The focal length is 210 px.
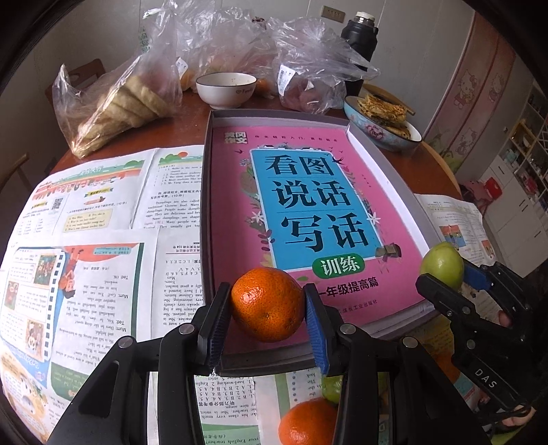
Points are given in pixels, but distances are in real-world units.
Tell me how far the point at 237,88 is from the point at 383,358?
382mm

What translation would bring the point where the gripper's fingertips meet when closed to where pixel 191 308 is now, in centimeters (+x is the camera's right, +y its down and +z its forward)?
(-5.9, 2.2, 1.7)

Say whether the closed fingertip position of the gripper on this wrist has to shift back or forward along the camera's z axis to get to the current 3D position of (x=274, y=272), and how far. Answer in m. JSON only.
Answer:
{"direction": "back", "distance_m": 0.021}

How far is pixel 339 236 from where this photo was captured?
193 mm

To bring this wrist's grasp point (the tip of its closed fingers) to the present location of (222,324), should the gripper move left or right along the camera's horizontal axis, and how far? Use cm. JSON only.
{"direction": "left", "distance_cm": 2.1}

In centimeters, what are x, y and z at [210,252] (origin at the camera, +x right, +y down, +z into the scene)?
(-4.7, 1.4, 16.3)

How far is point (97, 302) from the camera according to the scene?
5.12 inches

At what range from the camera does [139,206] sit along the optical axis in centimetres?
19.4

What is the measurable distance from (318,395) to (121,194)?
27.7 centimetres

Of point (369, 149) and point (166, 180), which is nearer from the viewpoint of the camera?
point (166, 180)

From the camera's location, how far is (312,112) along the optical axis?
0.363 metres

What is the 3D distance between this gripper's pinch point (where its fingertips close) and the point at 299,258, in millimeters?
52

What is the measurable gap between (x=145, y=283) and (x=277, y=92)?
428 mm

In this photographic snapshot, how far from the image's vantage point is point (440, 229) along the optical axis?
0.244 m

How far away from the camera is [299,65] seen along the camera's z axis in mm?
292

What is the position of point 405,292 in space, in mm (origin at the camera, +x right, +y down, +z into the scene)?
(128, 56, 166)

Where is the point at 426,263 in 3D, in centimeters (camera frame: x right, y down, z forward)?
(12.5, 2.3, 13.3)

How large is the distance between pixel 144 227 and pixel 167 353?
0.156 metres

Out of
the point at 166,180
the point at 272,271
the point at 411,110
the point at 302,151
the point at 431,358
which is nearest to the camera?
the point at 431,358

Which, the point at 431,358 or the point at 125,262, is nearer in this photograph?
the point at 431,358

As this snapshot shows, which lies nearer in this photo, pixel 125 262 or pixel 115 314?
pixel 115 314

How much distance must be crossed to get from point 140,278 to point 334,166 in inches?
10.01

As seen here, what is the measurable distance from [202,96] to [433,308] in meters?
0.453

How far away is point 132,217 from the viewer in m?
0.184

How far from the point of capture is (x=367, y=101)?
1.074 feet

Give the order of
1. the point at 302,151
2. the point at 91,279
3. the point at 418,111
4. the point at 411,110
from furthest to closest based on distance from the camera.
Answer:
the point at 418,111 > the point at 411,110 > the point at 302,151 > the point at 91,279

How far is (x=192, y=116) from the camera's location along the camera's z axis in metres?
0.317
